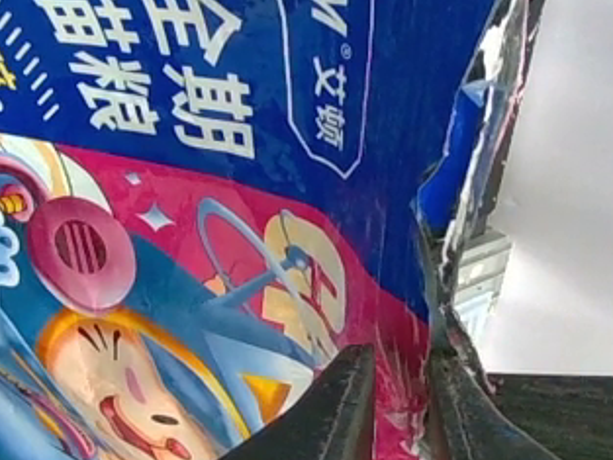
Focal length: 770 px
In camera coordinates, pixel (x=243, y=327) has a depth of 202 millimeters.
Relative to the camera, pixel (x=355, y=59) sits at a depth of 145 millimeters.
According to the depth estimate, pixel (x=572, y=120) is 715 millimeters from the camera.
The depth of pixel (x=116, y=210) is 205 millimeters.
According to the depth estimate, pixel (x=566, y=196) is 737 millimeters from the camera.
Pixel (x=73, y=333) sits 231 millimeters from the camera.
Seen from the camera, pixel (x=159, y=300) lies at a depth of 212 millimeters.
